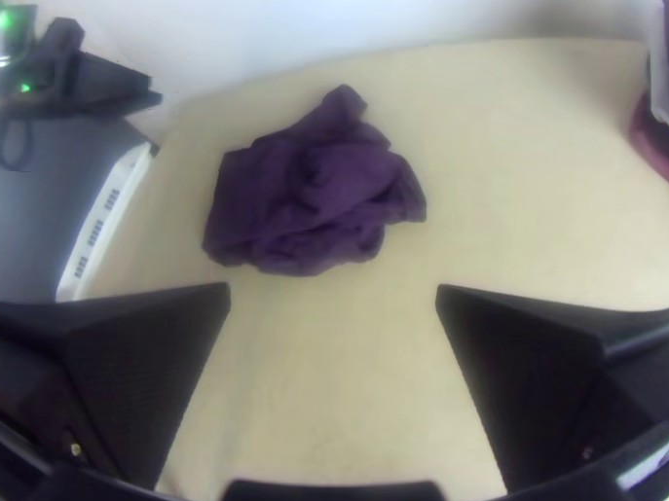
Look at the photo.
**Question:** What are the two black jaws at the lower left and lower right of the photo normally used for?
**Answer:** They are normally used for gripping and holding objects.

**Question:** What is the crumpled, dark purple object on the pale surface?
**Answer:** A piece of fabric.

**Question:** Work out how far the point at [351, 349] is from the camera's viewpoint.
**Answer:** 12.1 inches

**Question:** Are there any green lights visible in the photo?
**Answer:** Yes, at the upper left.

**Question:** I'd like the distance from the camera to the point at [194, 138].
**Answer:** 27.0 inches

